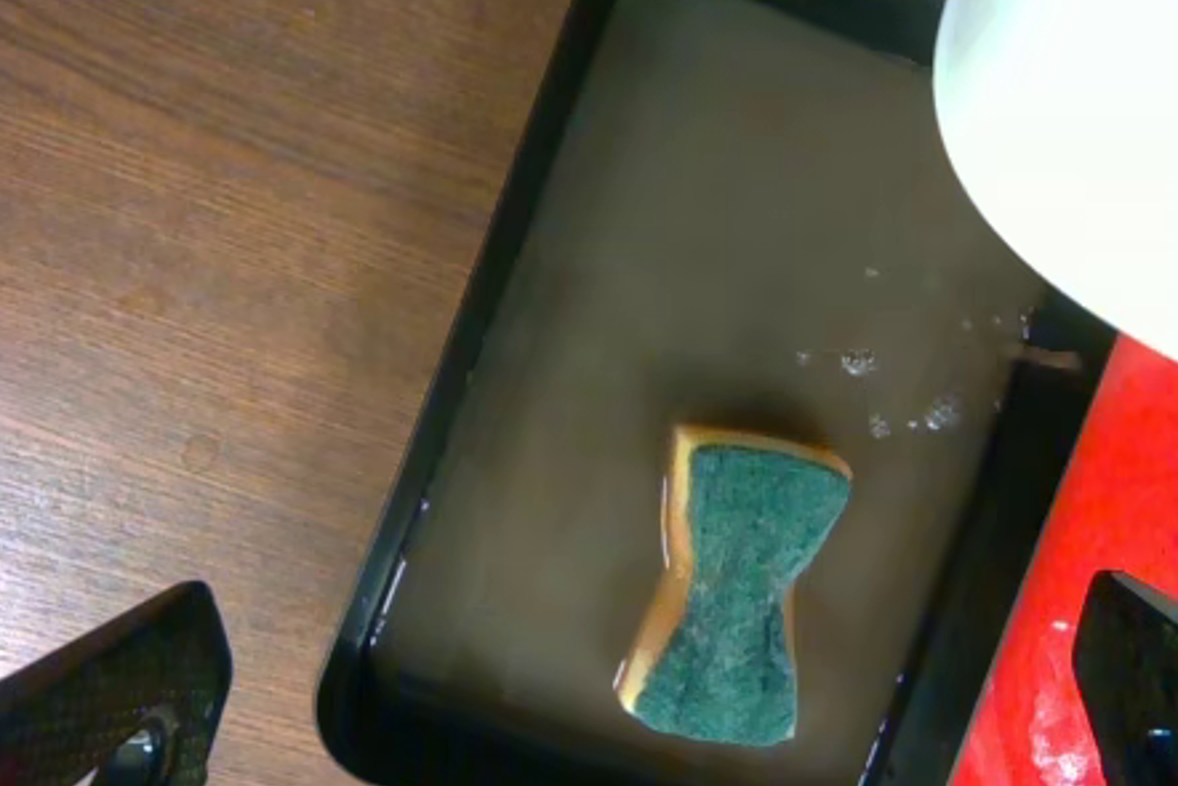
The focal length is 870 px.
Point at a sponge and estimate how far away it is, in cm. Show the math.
Pixel: (736, 571)
Opposite edges: (697, 739), (768, 438)
Apparent span = √((768 - 697)² + (739 - 438)²) = 309 px
Physical span ≈ 9.4 cm
Depth = focal length · physical span / apparent span = 870 · 9.4 / 309 = 26.5 cm
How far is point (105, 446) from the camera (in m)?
0.269
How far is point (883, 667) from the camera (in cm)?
29.6
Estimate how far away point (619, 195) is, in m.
0.283
